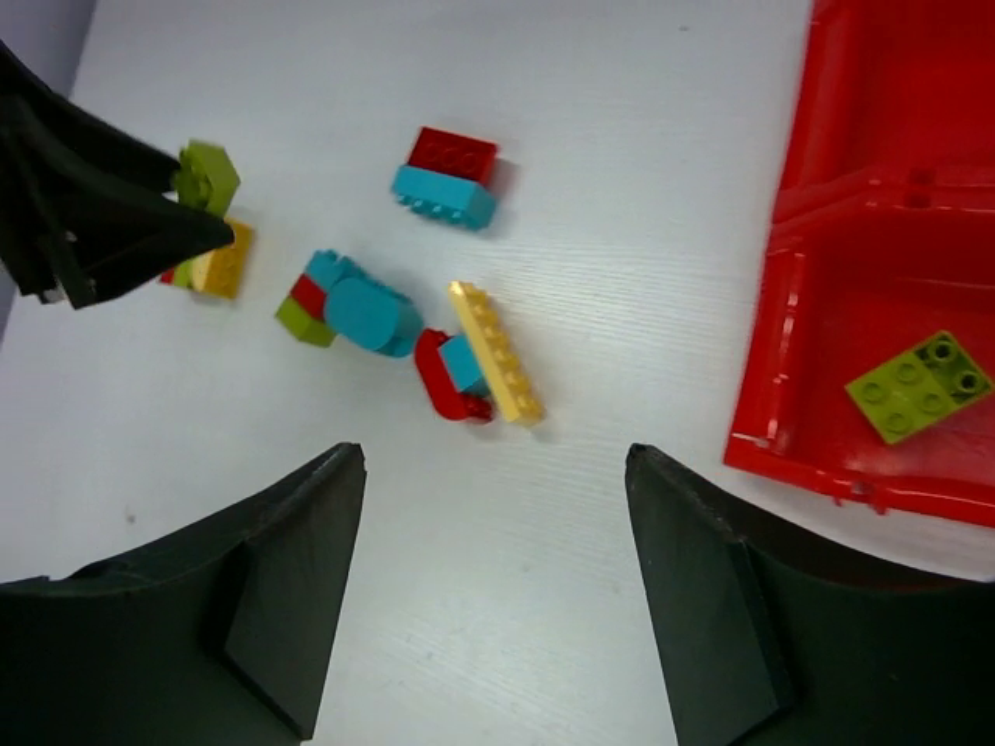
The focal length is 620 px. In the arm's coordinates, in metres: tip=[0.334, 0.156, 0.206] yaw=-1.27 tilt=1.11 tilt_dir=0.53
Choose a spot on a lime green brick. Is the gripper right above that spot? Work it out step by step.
Lime green brick: at (935, 379)
Spot straight below the gripper: (661, 477)
Gap right in the picture ≈ 0.125 m
Gap up in the picture ≈ 0.038 m
Picture right, in the arm's axes = (cos(yaw), sin(yaw)) = (cos(-1.27), sin(-1.27)) = (0.296, -0.955)
Picture up, in the arm's axes = (-sin(yaw), cos(yaw)) = (0.955, 0.296)
Move = gap right × picture right + gap up × picture up = 0.125 × (0.296, -0.955) + 0.038 × (0.955, 0.296) = (0.073, -0.108) m
New position = tip + move = (0.334, 0.156) + (0.073, -0.108) = (0.407, 0.048) m
Distance to move = √(0.073² + (-0.108)²) = 0.130 m
Lined up (within 0.02 m)? 0.130 ≥ 0.02, so no
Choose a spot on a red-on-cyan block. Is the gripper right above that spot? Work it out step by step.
Red-on-cyan block: at (440, 151)
Spot straight below the gripper: (661, 477)
Gap right in the picture ≈ -0.125 m
Gap up in the picture ≈ 0.212 m
Picture right, in the arm's axes = (cos(yaw), sin(yaw)) = (cos(-1.27), sin(-1.27)) = (0.296, -0.955)
Picture up, in the arm's axes = (-sin(yaw), cos(yaw)) = (0.955, 0.296)
Move = gap right × picture right + gap up × picture up = -0.125 × (0.296, -0.955) + 0.212 × (0.955, 0.296) = (0.165, 0.182) m
New position = tip + move = (0.334, 0.156) + (0.165, 0.182) = (0.499, 0.338) m
Distance to move = √(0.165² + 0.182²) = 0.246 m
Lined up (within 0.02 m)? 0.246 ≥ 0.02, so no
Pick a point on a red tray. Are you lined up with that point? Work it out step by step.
Red tray: at (879, 263)
Spot straight below the gripper: (661, 477)
Gap right in the picture ≈ 0.109 m
Gap up in the picture ≈ 0.093 m
Picture right, in the arm's axes = (cos(yaw), sin(yaw)) = (cos(-1.27), sin(-1.27)) = (0.296, -0.955)
Picture up, in the arm's axes = (-sin(yaw), cos(yaw)) = (0.955, 0.296)
Move = gap right × picture right + gap up × picture up = 0.109 × (0.296, -0.955) + 0.093 × (0.955, 0.296) = (0.121, -0.077) m
New position = tip + move = (0.334, 0.156) + (0.121, -0.077) = (0.455, 0.079) m
Distance to move = √(0.121² + (-0.077)²) = 0.143 m
Lined up (within 0.02 m)? 0.143 ≥ 0.02, so no
